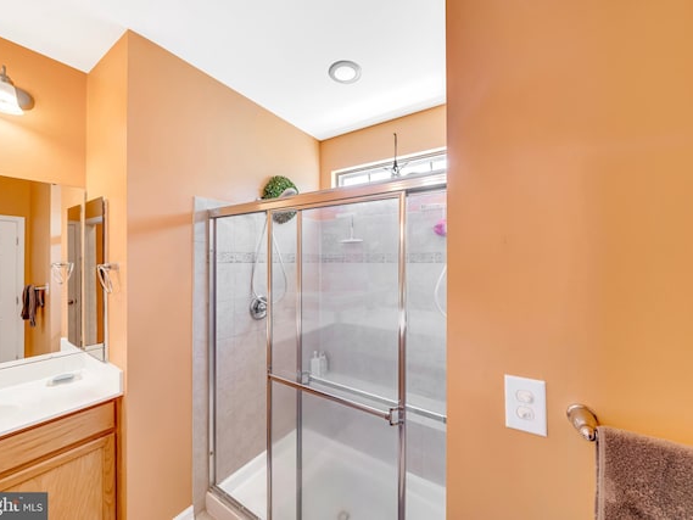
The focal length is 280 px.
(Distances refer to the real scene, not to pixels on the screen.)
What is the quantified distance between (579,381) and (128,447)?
1.90 m

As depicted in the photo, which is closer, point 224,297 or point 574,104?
point 574,104

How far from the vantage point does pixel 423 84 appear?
72.5 inches

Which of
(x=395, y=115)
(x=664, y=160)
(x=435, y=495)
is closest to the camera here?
(x=664, y=160)

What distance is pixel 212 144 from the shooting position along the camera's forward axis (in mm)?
1785

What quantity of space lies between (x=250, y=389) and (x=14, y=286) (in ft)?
4.51

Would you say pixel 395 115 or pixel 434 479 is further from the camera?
pixel 395 115

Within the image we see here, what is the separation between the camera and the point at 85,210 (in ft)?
5.46

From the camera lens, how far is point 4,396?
4.61ft

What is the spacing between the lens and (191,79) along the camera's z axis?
1.68 metres

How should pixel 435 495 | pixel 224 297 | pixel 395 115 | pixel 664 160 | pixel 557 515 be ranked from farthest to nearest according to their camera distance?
pixel 395 115, pixel 224 297, pixel 435 495, pixel 557 515, pixel 664 160

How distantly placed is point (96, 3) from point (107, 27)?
145 millimetres

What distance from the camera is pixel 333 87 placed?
6.23 feet

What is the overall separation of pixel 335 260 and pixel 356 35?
1326 millimetres

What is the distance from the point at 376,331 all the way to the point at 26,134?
2.27 metres

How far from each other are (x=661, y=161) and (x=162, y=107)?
2.04 meters

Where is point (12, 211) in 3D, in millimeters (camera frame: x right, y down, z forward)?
(-1757, -256, 1499)

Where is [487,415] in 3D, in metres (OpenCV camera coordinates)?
(0.38, 0.41, 0.72)

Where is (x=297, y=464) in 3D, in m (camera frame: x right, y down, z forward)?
(-0.30, 1.28, 1.72)

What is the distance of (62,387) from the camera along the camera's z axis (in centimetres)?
149

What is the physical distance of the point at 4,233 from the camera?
1.47 metres

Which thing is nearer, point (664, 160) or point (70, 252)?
point (664, 160)

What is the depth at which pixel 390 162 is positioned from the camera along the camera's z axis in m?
2.39
